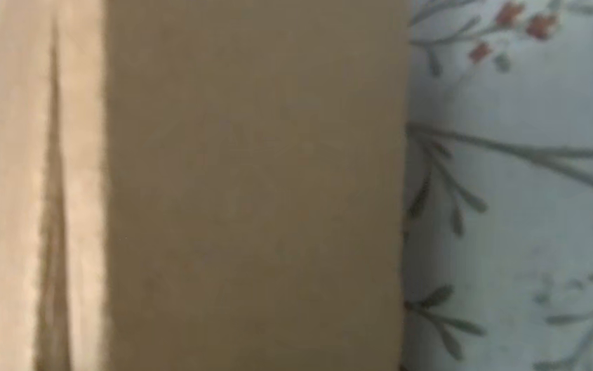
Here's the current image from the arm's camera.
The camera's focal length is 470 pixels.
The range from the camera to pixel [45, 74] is 5.6 cm.
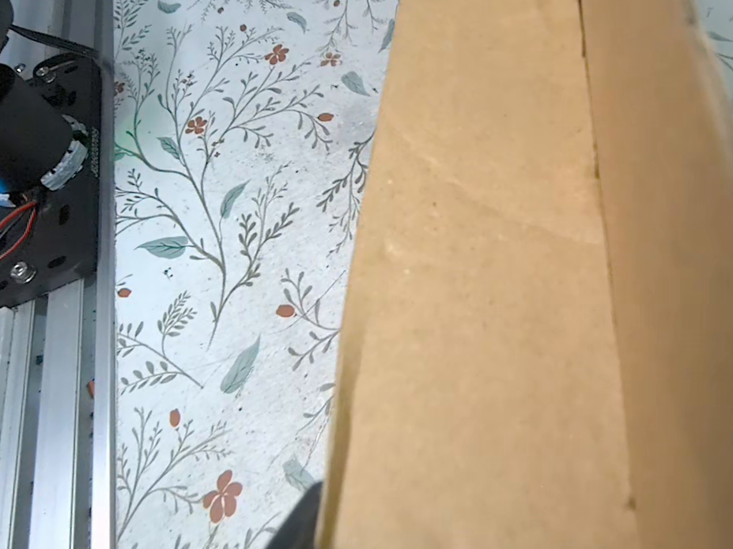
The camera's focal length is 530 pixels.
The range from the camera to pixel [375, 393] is 9.2 cm.
